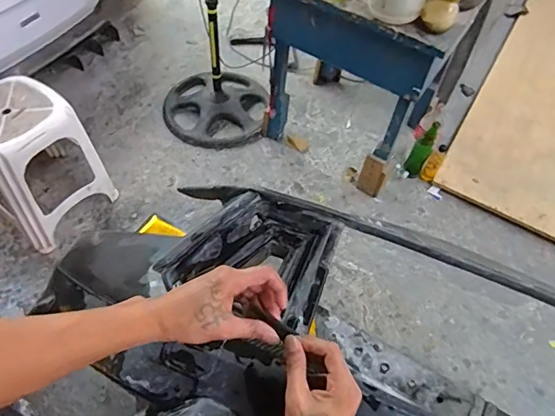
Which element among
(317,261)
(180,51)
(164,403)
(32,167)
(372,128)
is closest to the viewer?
(164,403)

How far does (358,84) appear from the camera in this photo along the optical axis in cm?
223.1

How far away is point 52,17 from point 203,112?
0.678 meters

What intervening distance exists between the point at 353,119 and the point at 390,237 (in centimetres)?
157.4

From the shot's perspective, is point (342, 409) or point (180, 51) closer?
point (342, 409)

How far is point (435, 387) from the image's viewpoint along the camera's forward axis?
0.769 m

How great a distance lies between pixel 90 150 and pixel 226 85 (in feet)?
2.823

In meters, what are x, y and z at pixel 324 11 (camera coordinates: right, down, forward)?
(0.146, -0.607, 1.427)

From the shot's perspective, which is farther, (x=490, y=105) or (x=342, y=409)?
(x=490, y=105)

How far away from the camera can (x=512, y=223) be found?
190.6 cm

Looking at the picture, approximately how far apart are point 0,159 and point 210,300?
117.0 cm

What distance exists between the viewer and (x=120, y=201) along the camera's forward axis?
1.784 metres

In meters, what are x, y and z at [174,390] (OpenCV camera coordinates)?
(-0.125, 0.222, 0.552)

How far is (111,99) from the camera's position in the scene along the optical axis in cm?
216.6

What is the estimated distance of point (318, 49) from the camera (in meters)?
1.594

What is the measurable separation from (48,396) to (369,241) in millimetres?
1182

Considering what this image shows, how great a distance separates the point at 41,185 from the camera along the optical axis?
1787 millimetres

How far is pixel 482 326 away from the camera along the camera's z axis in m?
1.631

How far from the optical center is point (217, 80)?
205.1 centimetres

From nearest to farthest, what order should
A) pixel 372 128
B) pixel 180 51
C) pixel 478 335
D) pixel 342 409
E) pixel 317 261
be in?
1. pixel 342 409
2. pixel 317 261
3. pixel 478 335
4. pixel 372 128
5. pixel 180 51

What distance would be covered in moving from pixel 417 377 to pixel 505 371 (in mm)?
976

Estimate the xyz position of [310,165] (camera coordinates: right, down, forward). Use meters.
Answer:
(0.144, -0.186, 1.992)

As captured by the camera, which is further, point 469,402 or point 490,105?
point 490,105
